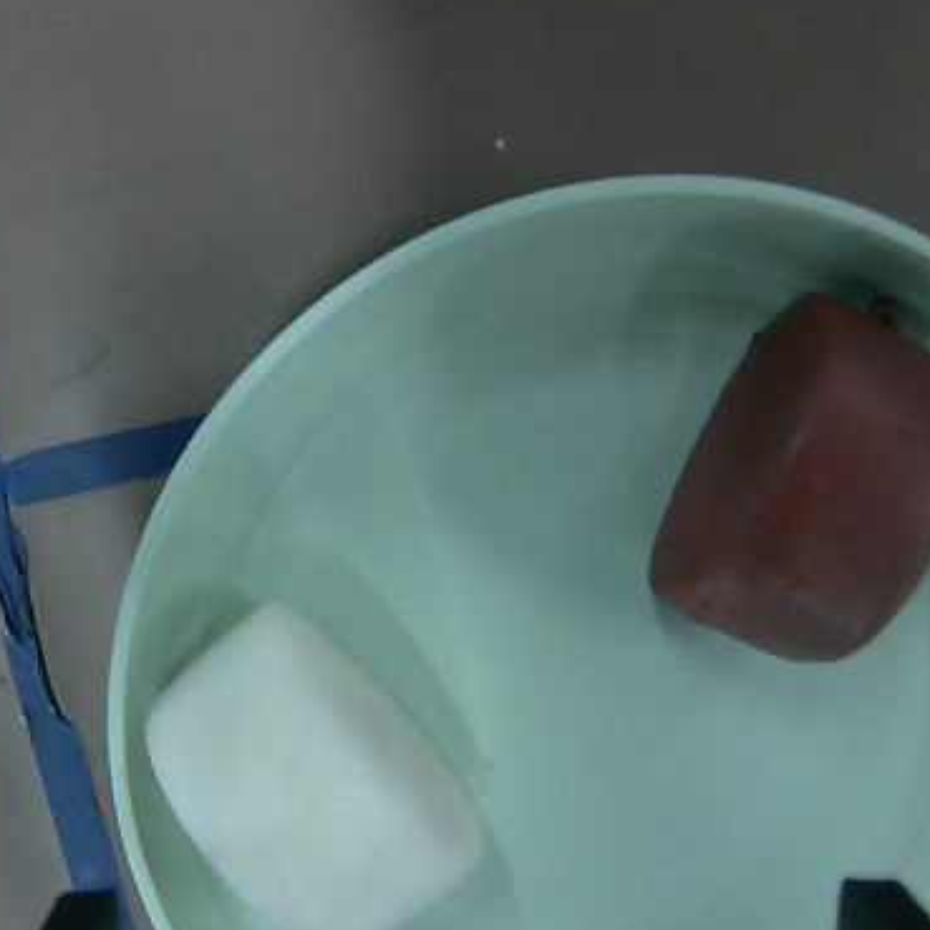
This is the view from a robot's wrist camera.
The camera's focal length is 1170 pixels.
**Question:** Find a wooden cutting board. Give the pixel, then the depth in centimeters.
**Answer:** wooden cutting board not found

